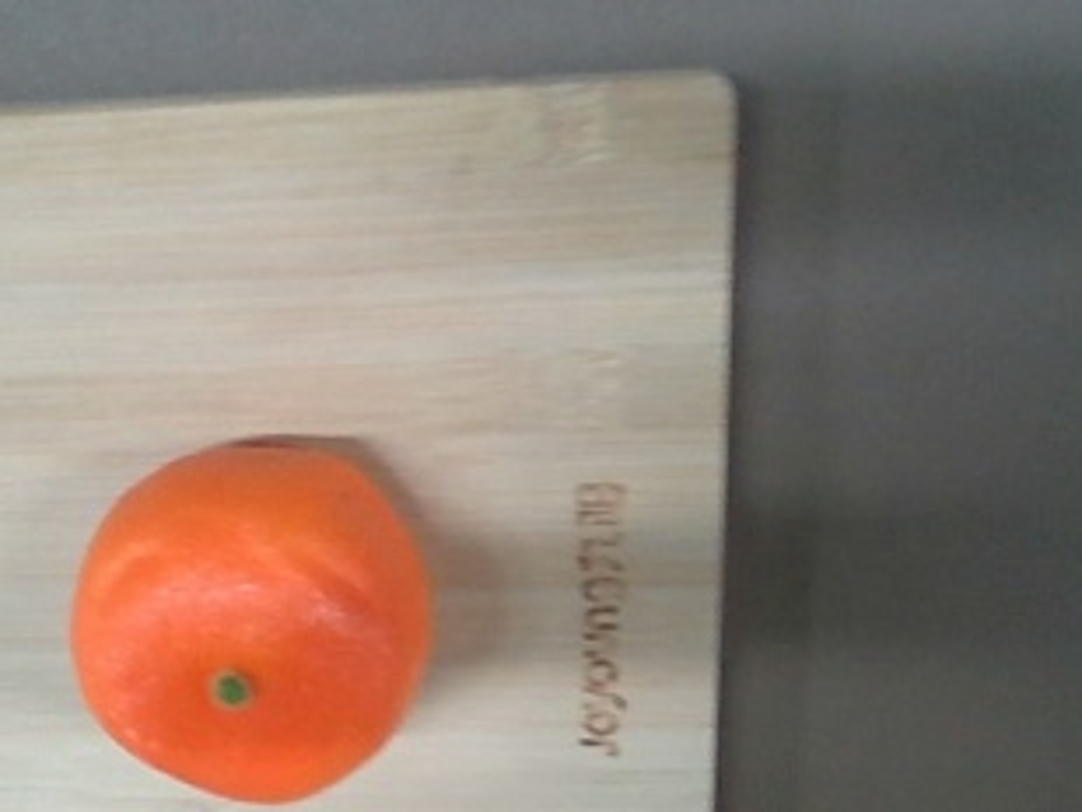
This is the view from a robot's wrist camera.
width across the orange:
7 cm
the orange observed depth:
26 cm
